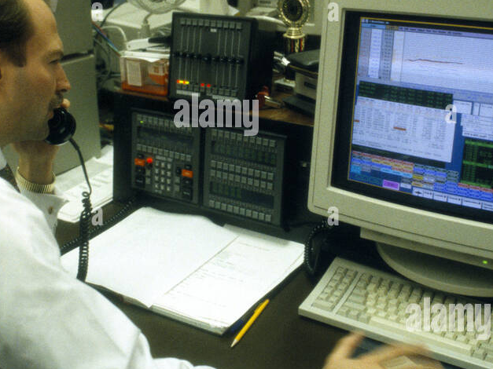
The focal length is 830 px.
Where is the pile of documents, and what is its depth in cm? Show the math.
Position in the image: (189, 267)
Endpoints: (64, 257), (293, 271)
Apparent span = sqrt((293 - 64)^2 + (271 - 257)^2) = 229 px
Actual span ≈ 39.2 cm
Depth = focal length * actual span / apparent span = 830 * 39.2 / 229 = 142.1 cm
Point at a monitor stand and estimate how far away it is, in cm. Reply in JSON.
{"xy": [460, 275], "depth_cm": 126.0}
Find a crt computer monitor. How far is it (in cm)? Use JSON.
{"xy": [477, 127], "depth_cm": 117.8}
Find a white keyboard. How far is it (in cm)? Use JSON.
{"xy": [429, 329], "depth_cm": 119.8}
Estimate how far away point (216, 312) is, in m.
1.279
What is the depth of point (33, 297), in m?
0.958
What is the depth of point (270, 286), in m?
1.345
